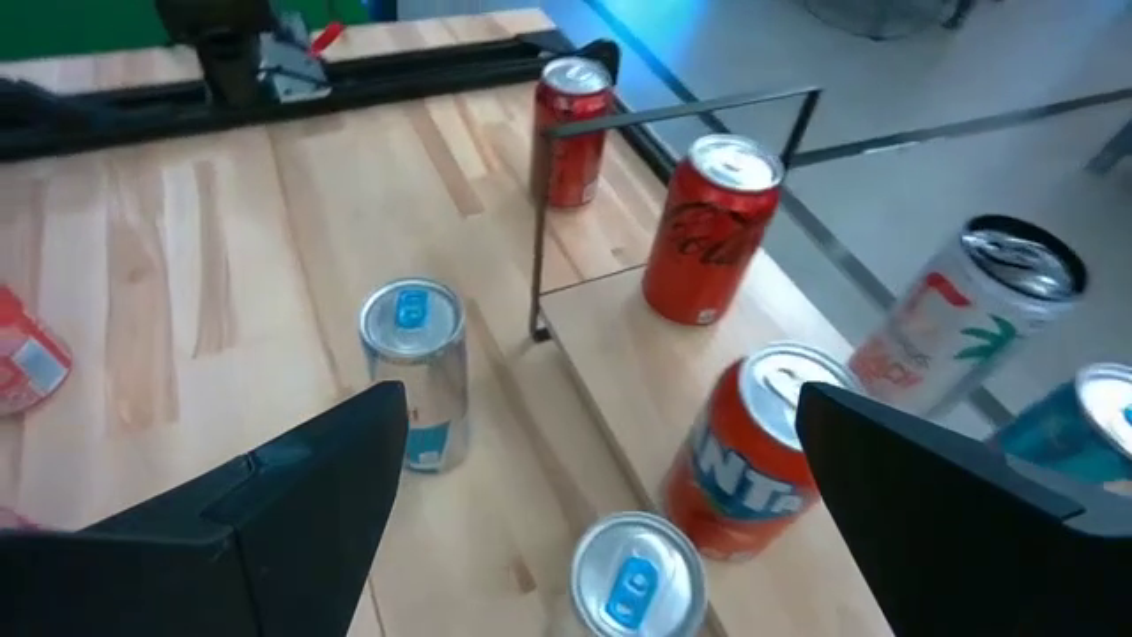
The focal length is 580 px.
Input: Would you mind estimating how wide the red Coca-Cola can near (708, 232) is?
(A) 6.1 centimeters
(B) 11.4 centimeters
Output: (A) 6.1 centimeters
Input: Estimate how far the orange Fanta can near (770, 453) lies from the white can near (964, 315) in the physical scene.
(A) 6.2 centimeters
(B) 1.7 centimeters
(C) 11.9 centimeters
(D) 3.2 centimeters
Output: (C) 11.9 centimeters
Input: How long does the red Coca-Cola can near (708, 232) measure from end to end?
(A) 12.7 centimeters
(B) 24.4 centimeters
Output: (A) 12.7 centimeters
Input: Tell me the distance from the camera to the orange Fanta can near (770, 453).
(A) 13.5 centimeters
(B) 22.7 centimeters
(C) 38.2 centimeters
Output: (B) 22.7 centimeters
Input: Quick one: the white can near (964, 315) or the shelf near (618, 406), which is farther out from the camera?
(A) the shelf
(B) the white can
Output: (A) the shelf
